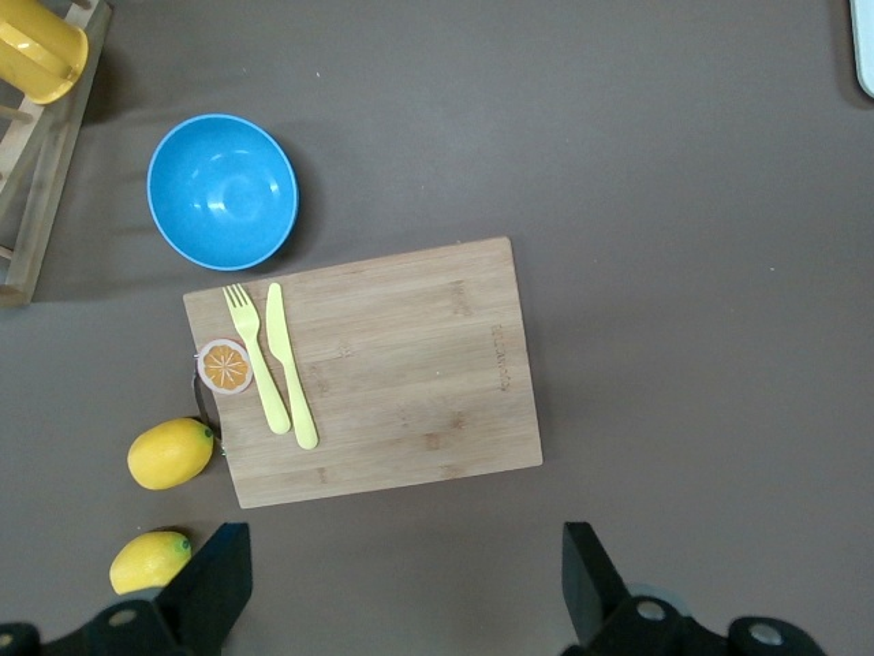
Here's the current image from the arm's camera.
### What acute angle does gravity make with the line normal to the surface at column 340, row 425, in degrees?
1°

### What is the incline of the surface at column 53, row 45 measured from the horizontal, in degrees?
77°

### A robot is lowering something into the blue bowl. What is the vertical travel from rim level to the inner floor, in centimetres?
4 cm

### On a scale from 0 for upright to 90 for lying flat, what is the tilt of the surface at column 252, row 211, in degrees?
82°

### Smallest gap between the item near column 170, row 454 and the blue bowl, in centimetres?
16 cm

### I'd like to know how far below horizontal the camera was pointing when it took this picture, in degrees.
80°

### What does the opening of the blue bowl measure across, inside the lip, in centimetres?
12 cm

